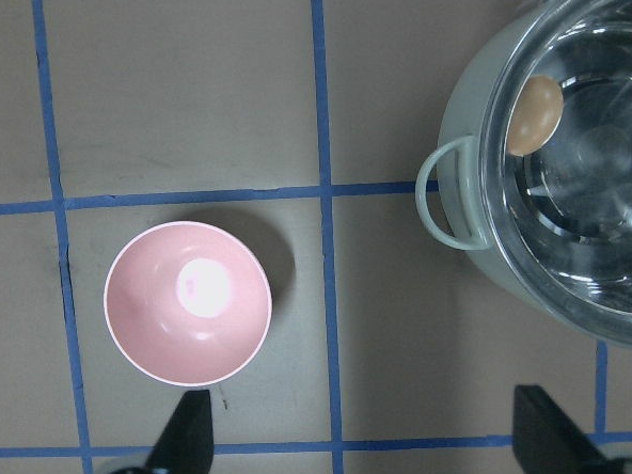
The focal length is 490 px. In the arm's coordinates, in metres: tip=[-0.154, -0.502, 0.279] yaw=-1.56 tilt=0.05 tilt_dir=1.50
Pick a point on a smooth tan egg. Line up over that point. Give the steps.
Smooth tan egg: pixel (538, 108)
Spot straight below the gripper: (349, 254)
Offset right in the picture: about 0.132 m
Offset up in the picture: about 0.116 m
Picture right, in the arm's axes = (cos(yaw), sin(yaw)) = (cos(-1.56), sin(-1.56)) = (0.011, -1.000)
Picture up, in the arm's axes = (-sin(yaw), cos(yaw)) = (1.000, 0.011)
Move = offset right * picture right + offset up * picture up = 0.132 * (0.011, -1.000) + 0.116 * (1.000, 0.011) = (0.117, -0.131) m
Target = tip + move = (-0.154, -0.502) + (0.117, -0.131) = (-0.037, -0.633) m
Length of the move = sqrt(0.117^2 + (-0.131)^2) = 0.176 m
Lined up before moving (within 0.02 m)? 0.176 >= 0.02, so no
